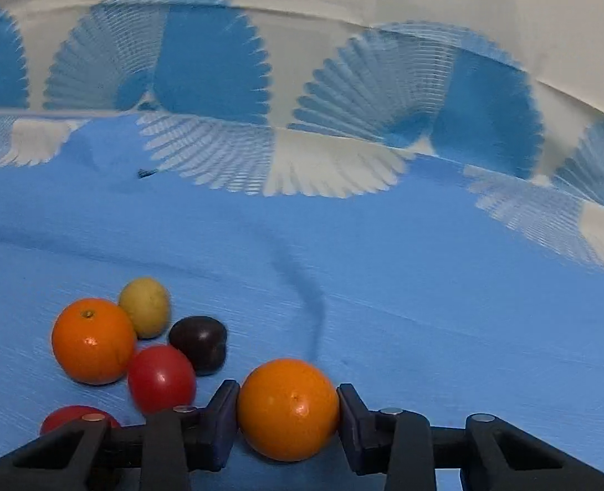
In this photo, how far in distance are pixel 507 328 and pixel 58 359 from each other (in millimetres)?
232

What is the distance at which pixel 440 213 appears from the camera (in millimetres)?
317

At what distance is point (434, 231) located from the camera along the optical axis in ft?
0.960

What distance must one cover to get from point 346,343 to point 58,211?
8.81 inches

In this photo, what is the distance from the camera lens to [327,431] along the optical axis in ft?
0.378

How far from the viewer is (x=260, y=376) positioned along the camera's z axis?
0.122 m

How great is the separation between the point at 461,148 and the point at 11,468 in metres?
0.445

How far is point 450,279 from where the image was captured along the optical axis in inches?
9.74

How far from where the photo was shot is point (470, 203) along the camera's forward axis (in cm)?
34.1

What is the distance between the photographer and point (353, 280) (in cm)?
23.2

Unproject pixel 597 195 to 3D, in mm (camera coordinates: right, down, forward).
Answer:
(359, -72, 410)

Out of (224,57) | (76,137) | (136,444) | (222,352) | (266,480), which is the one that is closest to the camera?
(136,444)

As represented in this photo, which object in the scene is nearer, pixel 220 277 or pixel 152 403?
pixel 152 403

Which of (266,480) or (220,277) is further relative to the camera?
(220,277)

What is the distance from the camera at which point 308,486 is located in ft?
0.435

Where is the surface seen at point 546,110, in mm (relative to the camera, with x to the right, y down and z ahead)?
(264, -154, 378)

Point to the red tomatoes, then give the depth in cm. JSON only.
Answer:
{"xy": [161, 378], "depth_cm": 14.3}

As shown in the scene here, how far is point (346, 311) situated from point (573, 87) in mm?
387
